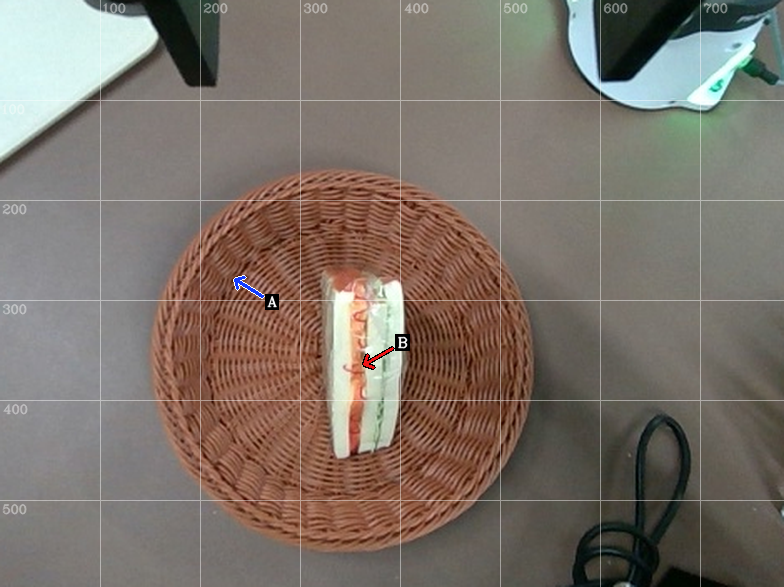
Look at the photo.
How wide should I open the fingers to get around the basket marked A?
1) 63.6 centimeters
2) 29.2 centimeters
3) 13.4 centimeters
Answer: 2
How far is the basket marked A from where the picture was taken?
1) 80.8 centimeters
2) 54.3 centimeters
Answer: 2
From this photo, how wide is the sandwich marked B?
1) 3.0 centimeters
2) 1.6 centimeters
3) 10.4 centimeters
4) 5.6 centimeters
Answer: 4
